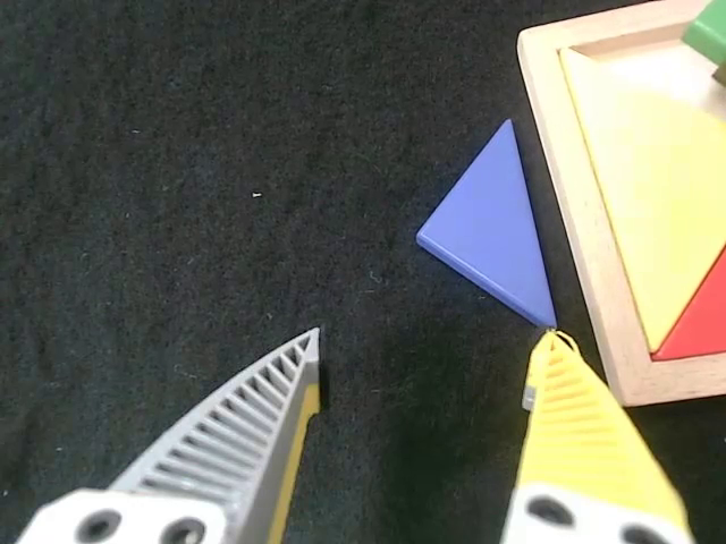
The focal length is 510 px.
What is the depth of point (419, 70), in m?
0.17
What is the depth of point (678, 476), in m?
0.13
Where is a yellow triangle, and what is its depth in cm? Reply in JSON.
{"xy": [658, 170], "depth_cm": 14.8}
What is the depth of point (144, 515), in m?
0.07
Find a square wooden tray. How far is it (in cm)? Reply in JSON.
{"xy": [567, 170], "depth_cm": 15.1}
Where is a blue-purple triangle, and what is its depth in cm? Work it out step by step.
Location: (488, 227)
Edges: (421, 247), (534, 222)
Apparent size = sqrt((534 - 421)^2 + (247 - 222)^2) = 116 px
Physical size: about 3.3 cm
Distance = focal length * physical size / apparent size = 510 * 3.3 / 116 = 14.5 cm
